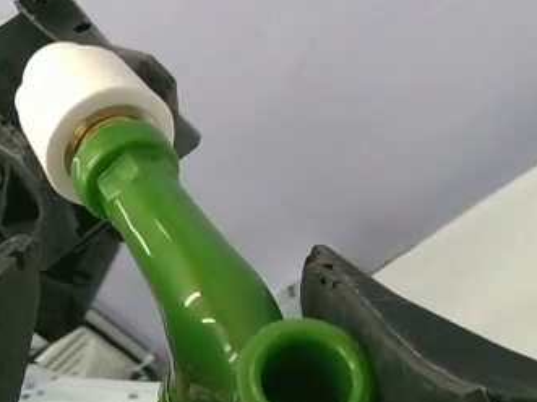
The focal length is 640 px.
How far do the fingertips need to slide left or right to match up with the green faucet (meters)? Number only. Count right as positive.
+0.016
